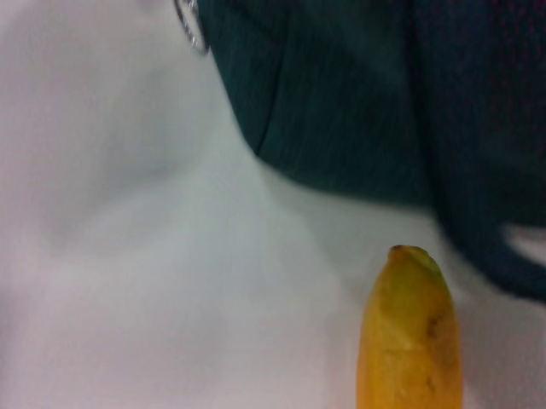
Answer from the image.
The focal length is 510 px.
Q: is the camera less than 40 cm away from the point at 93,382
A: yes
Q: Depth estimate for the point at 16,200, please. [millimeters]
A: 261 mm
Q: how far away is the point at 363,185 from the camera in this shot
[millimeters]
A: 229 mm
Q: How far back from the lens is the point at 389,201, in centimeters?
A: 24 cm
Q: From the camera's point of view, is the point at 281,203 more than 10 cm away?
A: yes
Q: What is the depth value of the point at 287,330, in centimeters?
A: 24 cm
